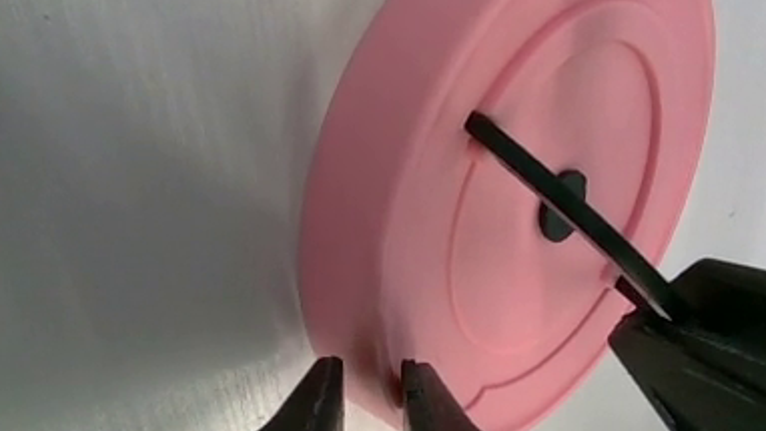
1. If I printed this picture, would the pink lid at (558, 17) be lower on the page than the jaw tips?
no
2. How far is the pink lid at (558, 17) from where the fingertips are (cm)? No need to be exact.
8 cm
